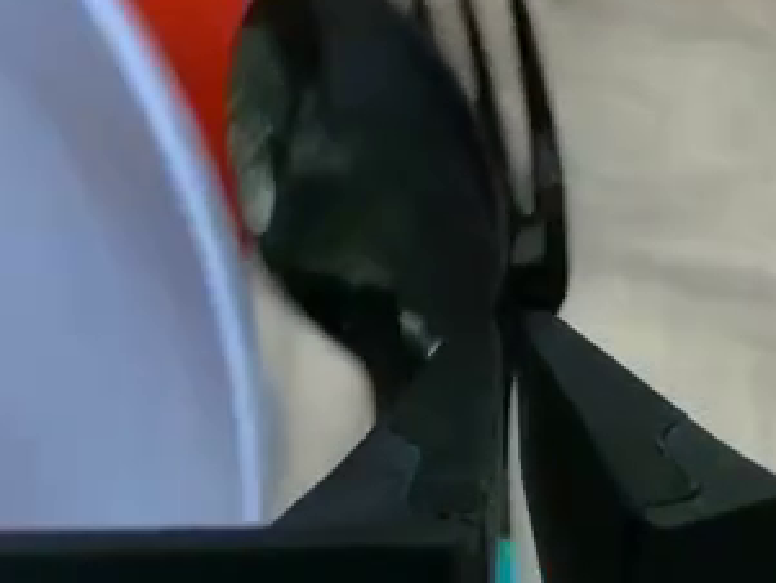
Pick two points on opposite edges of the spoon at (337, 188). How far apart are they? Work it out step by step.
Physical span ≈ 4.0 cm
Edge pixels: (255, 238), (469, 108)
Apparent span = √((469 − 255)² + (238 − 108)²) = 250 px
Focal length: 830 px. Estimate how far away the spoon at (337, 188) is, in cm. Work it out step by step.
Depth = focal length × physical span ÷ apparent span = 830 × 4.0 ÷ 250 = 13.3 cm
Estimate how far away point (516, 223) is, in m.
0.13
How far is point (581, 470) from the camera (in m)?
0.07
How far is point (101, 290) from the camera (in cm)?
14.8
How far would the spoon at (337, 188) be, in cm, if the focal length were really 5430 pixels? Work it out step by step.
Depth = focal length × physical span ÷ apparent span = 5430 × 4.0 ÷ 250 = 86.9 cm
